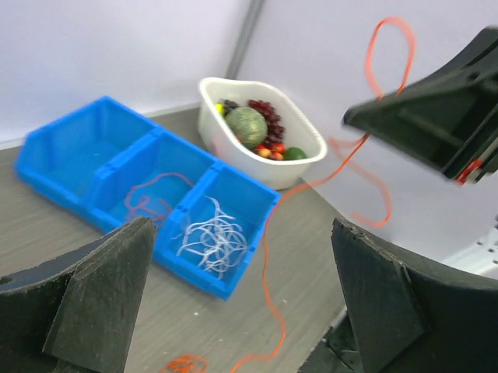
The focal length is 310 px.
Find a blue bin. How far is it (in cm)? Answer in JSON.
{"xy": [106, 155], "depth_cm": 70.6}
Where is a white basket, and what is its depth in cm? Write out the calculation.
Position in the image: (278, 175)
Edge pixels: (201, 96), (314, 162)
Size in pixels = √((314 − 201)² + (162 − 96)²) = 131 px
Real size ≈ 32.1 cm
Depth = focal length × real size / size in pixels = 310 × 32.1 / 131 = 76.0 cm
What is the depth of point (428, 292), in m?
0.072
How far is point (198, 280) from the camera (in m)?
0.540
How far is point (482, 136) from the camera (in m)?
0.201
